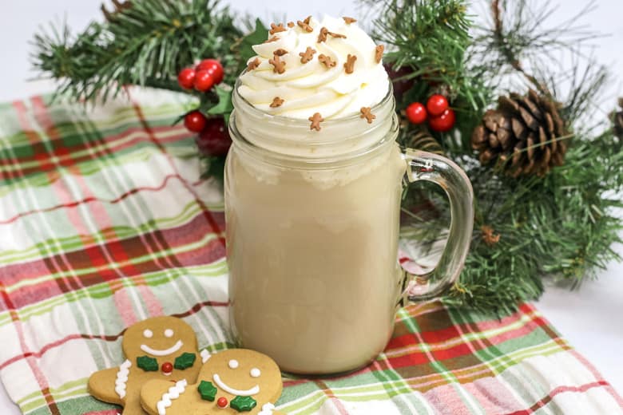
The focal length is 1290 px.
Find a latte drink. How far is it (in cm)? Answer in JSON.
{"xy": [314, 199], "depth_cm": 55.2}
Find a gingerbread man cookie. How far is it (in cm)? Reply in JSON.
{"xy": [219, 387], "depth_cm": 58.4}
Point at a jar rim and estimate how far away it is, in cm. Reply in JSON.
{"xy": [310, 140], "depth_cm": 54.1}
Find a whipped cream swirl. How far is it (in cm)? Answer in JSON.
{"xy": [316, 74], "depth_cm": 54.6}
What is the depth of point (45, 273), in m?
0.678
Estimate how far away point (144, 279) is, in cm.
67.8
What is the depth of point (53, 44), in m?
0.757
